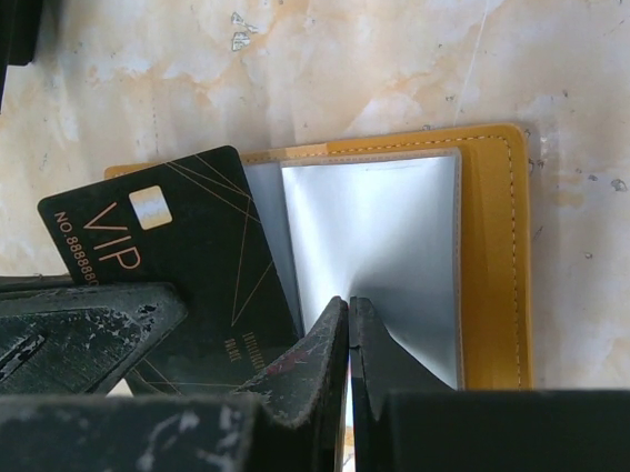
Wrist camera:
**Question:** Which is closer to the camera if you compare point [575, 289] and point [349, 63]?
**Answer:** Point [575, 289]

**Question:** Between point [265, 383] and point [349, 63], how far is it? (Unit: inches)
**Answer:** 3.8 inches

**Question:** Say the depth of point [486, 407]. (Unit: inches)
**Answer:** 1.3 inches

**Question:** distance from camera to point [55, 375]? (Unit: inches)
**Answer:** 5.4 inches

**Question:** In the actual world, point [428, 42] is how far from point [446, 14]? (Unit: inches)
**Answer:** 0.3 inches

**Question:** How far is point [265, 383] from me, looking through this camera? (Unit: inches)
**Answer:** 3.3 inches

**Question:** What's the range from the camera to point [446, 14]? (Unit: inches)
**Answer:** 4.7 inches

**Question:** Give me the depth of point [428, 42]. (Unit: inches)
**Answer:** 4.9 inches

